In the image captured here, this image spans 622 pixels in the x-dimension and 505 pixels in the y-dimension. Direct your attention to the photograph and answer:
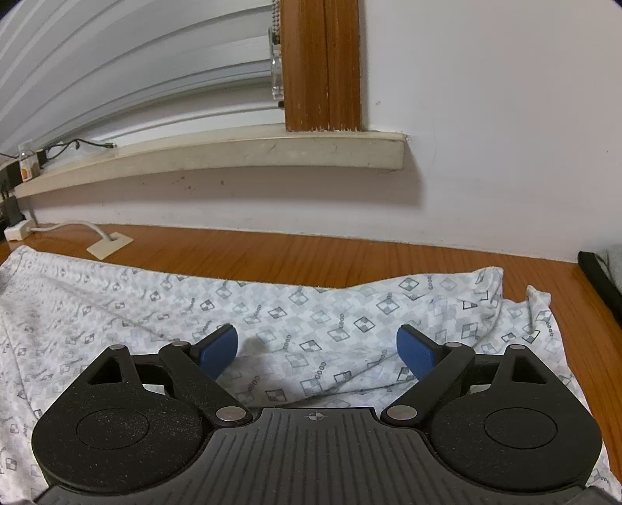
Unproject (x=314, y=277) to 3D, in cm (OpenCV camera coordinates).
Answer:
(-0.3, 1.4, 25.0)

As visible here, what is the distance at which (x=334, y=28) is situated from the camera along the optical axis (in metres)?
0.195

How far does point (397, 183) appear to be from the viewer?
26.8 cm

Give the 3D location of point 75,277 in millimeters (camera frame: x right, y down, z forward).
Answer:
(-260, 18, 234)

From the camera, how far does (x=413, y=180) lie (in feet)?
0.859

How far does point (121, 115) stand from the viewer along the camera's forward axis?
373 mm

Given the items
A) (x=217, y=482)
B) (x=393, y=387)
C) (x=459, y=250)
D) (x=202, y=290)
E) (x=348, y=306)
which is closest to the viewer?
(x=217, y=482)

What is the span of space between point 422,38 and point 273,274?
0.255m

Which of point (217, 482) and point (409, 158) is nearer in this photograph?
point (217, 482)

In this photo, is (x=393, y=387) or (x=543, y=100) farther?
(x=543, y=100)

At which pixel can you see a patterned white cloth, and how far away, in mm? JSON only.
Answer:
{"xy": [296, 311], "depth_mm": 179}

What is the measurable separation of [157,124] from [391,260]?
1.337ft

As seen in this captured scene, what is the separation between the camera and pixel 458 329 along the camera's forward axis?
15.5 cm

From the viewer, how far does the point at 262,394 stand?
12.4cm

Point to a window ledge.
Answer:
[233, 154]

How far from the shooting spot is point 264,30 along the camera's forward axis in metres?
0.275

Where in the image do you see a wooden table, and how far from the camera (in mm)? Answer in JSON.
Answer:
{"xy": [311, 253], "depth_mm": 286}

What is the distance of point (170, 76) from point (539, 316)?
1.628 feet

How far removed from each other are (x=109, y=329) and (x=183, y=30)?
15.56 inches

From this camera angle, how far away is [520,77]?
0.180 meters
